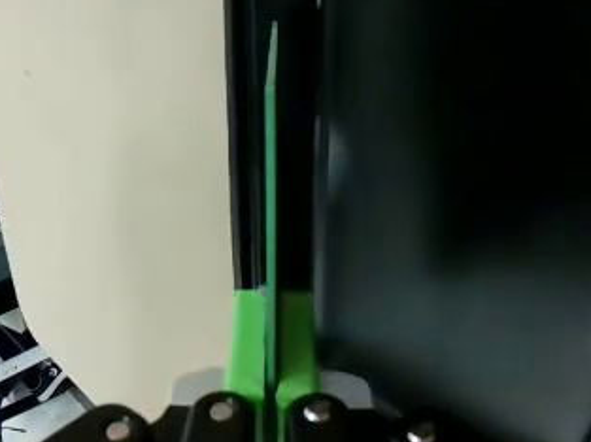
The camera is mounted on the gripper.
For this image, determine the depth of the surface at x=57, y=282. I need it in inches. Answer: 18.7 in
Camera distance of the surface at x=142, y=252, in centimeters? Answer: 35.2 cm
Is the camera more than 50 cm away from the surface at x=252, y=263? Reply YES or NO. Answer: NO
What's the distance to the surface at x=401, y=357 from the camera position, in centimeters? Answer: 23.3 cm
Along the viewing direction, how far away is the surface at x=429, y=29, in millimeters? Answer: 175 mm
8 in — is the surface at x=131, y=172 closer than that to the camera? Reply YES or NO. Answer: NO
